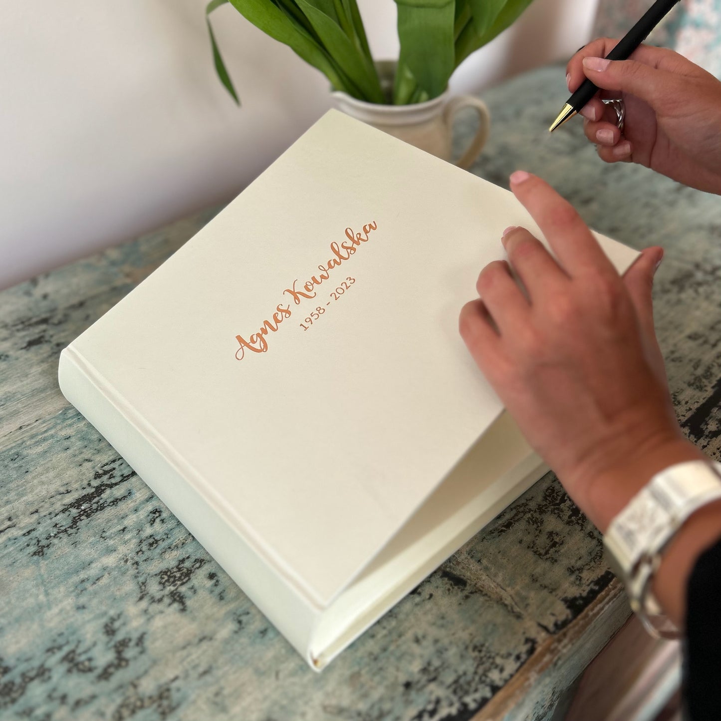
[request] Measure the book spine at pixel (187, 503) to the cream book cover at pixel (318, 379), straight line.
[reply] 9.3 centimeters
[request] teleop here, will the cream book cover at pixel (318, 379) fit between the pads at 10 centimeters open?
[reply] No
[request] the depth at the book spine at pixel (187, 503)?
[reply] 46.6 centimeters
